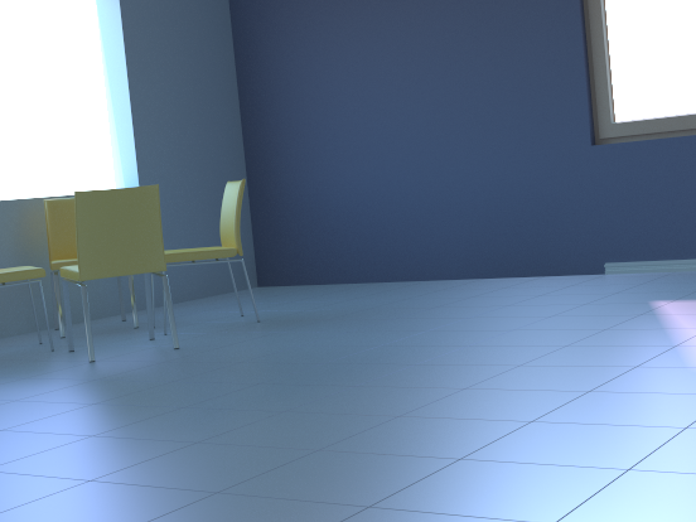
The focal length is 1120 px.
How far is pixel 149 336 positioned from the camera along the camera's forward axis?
518 centimetres

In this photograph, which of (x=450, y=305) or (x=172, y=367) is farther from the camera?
(x=450, y=305)

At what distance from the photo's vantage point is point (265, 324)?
5.35m

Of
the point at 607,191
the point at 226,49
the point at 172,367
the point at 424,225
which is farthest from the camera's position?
the point at 226,49

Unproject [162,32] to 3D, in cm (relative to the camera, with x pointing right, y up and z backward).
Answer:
(-114, 141, -693)

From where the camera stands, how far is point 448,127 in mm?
6579

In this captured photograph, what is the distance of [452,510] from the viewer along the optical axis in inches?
81.6

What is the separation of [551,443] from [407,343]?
1.78m

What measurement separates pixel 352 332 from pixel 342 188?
2448 millimetres

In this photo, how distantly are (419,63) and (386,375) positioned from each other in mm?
3424

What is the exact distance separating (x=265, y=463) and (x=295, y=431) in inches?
12.2

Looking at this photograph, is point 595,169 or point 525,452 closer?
point 525,452

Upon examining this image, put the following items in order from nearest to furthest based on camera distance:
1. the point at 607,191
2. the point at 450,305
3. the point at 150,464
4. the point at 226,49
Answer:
the point at 150,464 < the point at 450,305 < the point at 607,191 < the point at 226,49

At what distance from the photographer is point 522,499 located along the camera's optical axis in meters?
2.09

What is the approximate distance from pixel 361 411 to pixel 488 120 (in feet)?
12.0

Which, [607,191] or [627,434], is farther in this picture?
[607,191]

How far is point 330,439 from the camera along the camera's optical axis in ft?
9.08

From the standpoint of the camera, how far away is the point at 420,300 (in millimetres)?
5711

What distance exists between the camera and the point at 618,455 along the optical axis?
2.32 m

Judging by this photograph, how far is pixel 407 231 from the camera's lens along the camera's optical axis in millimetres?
6824

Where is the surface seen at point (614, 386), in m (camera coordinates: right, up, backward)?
(0.73, -0.34, -3.04)

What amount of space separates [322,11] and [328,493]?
5.15 m

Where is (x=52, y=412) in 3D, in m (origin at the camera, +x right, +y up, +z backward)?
(-0.92, -0.47, -3.55)
